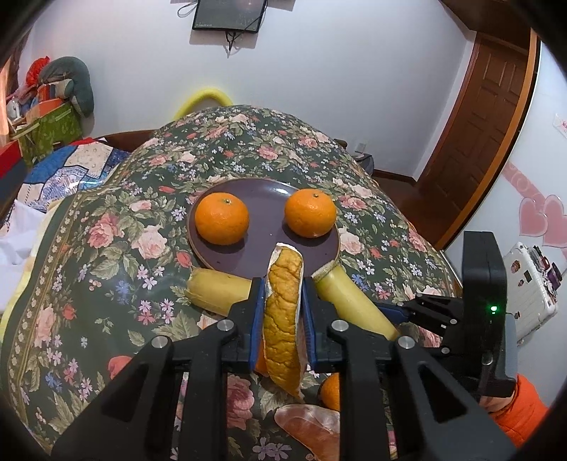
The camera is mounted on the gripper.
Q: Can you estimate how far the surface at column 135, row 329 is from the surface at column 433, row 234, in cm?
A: 195.7 centimetres
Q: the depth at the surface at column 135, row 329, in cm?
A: 14.2 centimetres
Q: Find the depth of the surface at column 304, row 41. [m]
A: 1.012 metres
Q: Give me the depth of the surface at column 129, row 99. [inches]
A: 38.4 inches
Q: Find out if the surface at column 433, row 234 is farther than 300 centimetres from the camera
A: No
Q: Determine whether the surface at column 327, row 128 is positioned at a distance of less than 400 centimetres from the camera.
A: Yes
